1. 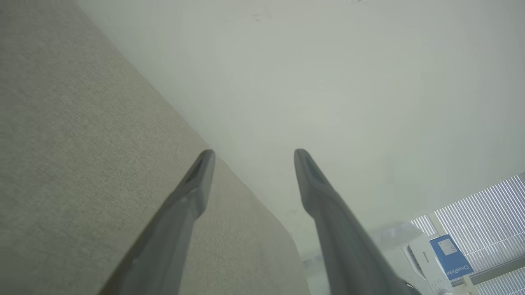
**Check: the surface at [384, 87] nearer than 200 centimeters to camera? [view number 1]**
yes

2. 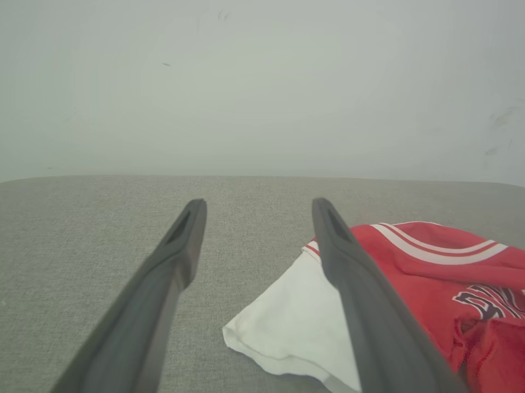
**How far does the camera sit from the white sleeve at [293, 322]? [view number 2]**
22.1 centimeters

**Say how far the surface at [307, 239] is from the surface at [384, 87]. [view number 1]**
83.7 centimeters

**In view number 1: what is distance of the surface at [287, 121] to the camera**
67.1 centimeters

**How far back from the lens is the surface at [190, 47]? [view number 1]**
50.1 centimeters

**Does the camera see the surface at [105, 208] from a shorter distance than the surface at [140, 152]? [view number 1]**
yes

